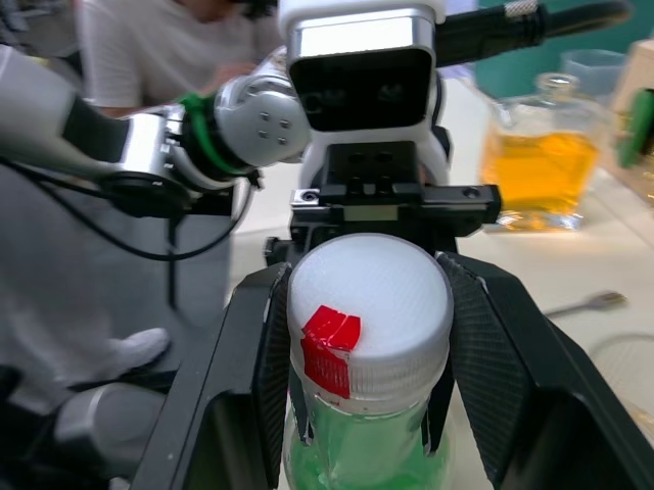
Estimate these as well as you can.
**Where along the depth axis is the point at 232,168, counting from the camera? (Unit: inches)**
I'd say 11.2 inches.

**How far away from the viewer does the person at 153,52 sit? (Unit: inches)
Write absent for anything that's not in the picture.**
Looks like 33.6 inches.

